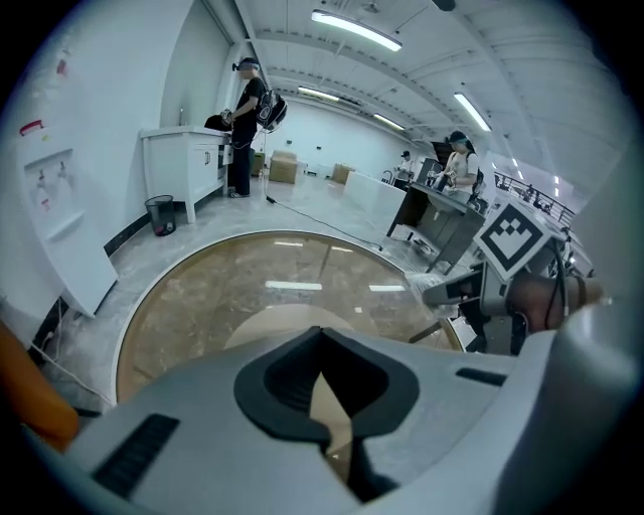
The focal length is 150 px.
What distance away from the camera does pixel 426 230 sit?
174.7cm

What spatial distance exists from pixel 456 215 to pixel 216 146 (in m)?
2.515

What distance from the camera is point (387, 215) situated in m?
2.806

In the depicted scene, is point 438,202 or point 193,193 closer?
point 193,193

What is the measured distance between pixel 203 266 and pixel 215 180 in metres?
1.697

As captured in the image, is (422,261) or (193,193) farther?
(422,261)

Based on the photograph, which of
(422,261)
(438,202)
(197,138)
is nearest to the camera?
(197,138)

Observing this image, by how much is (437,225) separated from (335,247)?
5.961 feet

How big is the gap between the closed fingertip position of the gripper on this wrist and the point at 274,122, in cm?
211.7

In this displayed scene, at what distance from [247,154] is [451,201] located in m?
2.296

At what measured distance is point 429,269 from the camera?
4.321 feet

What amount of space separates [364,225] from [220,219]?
1717 mm

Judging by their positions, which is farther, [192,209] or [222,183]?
[222,183]

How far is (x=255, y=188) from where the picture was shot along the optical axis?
90.50 inches

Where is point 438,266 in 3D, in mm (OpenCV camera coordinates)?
(1435, 140, 1576)

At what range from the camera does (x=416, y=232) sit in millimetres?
1708

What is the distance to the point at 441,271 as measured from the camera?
4.914 feet

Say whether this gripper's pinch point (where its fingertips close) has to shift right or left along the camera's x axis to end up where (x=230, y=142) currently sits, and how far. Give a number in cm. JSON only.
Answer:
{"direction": "left", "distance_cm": 109.7}

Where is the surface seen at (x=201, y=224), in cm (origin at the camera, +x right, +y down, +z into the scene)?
(-103.2, -26.1, 112.6)

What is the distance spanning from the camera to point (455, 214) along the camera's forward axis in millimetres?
1185

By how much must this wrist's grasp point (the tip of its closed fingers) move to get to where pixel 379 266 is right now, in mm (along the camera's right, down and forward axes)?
(172, -19, 328)

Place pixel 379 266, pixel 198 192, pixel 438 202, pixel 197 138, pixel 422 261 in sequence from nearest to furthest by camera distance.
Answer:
1. pixel 379 266
2. pixel 197 138
3. pixel 198 192
4. pixel 438 202
5. pixel 422 261

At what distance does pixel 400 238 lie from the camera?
200.8 centimetres

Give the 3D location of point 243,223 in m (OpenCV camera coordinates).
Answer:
(-0.707, -0.284, 1.303)

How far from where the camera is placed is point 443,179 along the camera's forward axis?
1161 mm

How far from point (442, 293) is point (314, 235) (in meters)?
0.359
